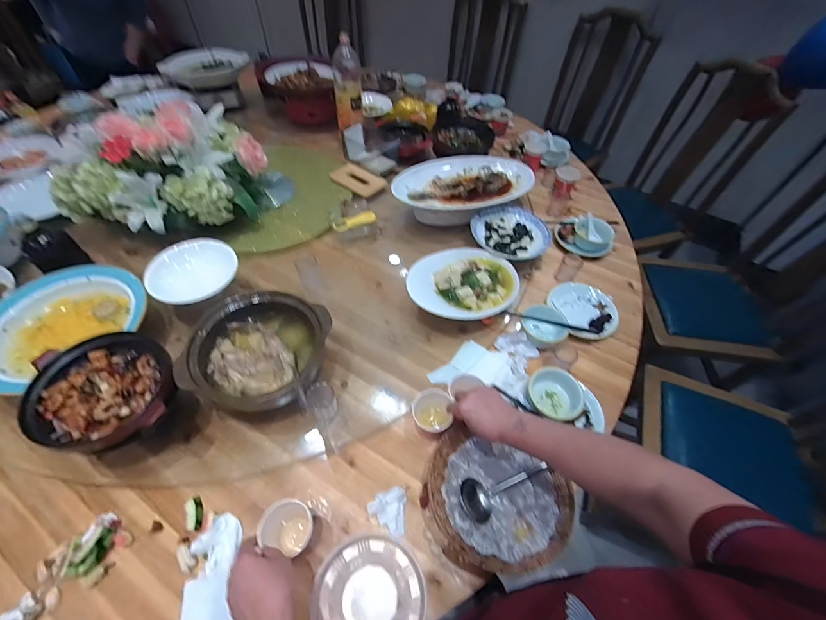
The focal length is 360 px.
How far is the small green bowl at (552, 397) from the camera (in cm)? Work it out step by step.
Edge pixels: (527, 394), (584, 394)
Actual span ≈ 11.9 cm
Apparent span = 584 - 527 = 57 px
Distance from the camera = focal length * actual span / apparent span = 360 * 11.9 / 57 = 75.2 cm
